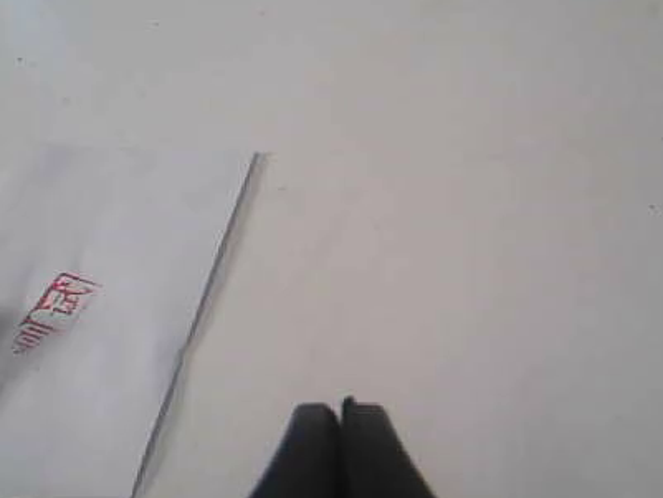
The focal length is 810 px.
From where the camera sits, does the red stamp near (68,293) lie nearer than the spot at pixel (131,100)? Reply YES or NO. YES
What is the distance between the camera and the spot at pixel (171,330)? Roughly 0.273 m from the viewpoint.
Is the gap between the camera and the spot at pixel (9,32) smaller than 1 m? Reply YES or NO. YES
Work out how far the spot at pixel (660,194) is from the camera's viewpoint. The depth is 0.293 m.
